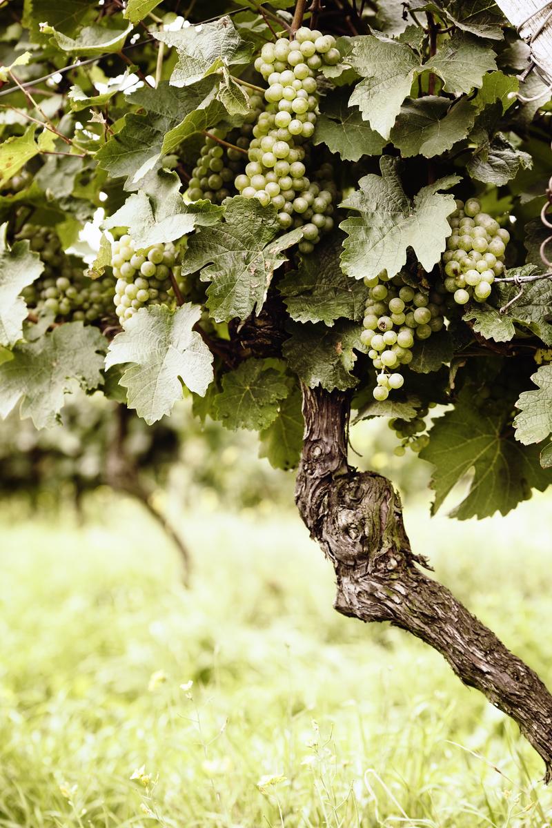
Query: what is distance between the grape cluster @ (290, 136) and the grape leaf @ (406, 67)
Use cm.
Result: 13.0cm
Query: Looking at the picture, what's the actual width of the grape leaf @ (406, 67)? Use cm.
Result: 13.8cm
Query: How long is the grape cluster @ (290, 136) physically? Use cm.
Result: 22.2cm
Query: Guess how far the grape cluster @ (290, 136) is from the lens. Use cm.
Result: 109.6cm
